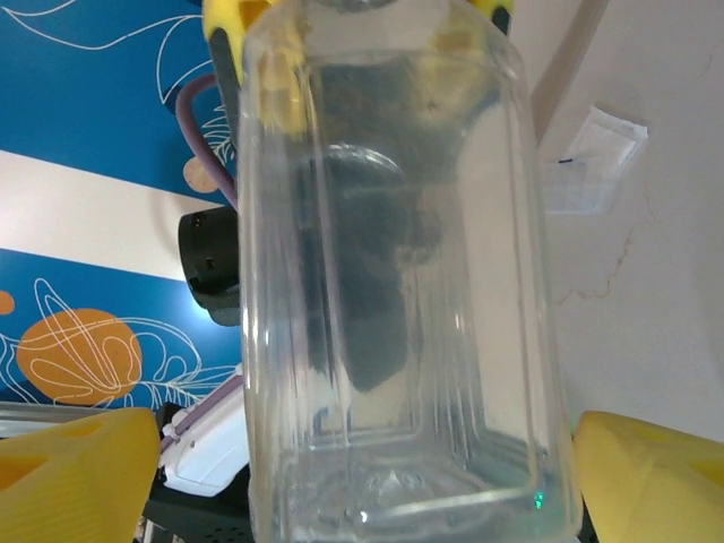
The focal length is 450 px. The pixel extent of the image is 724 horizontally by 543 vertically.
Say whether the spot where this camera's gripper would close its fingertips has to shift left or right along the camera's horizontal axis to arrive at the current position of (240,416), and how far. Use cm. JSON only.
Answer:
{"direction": "left", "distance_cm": 8.9}

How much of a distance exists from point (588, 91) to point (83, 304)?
2.427ft

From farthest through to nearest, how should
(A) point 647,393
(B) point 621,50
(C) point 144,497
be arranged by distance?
(B) point 621,50, (A) point 647,393, (C) point 144,497

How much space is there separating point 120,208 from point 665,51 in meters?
0.677

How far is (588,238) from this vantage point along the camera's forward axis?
1.747 ft

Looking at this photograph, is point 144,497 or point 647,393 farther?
point 647,393

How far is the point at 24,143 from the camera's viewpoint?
520 mm

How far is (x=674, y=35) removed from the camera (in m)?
0.483

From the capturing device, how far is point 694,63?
457 millimetres

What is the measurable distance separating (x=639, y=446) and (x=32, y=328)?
2.390ft

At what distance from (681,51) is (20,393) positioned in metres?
0.944

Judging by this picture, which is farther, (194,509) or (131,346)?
(131,346)

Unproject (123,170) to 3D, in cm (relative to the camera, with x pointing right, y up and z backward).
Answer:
(-29.9, 12.8, -55.9)

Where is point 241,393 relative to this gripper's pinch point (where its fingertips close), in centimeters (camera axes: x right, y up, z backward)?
(-9.0, -5.7, -23.8)

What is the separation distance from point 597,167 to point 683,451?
1.746ft

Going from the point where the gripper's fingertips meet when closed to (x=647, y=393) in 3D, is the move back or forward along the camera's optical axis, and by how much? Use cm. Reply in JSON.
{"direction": "forward", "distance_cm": 33.9}

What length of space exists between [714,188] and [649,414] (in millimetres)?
223

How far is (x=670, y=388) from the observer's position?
41.4cm

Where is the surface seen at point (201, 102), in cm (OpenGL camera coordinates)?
(-20.0, 21.4, -55.9)

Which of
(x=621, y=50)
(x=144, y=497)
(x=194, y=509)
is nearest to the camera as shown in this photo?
(x=144, y=497)

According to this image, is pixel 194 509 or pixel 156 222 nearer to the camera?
pixel 194 509

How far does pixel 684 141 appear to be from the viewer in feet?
1.470

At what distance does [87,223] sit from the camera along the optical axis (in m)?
0.571

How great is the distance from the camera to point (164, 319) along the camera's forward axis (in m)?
0.651

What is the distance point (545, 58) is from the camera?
0.661m

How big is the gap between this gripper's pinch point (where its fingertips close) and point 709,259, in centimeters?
45.0

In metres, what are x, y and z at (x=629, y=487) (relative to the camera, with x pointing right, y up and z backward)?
(0.046, -0.037, -0.076)
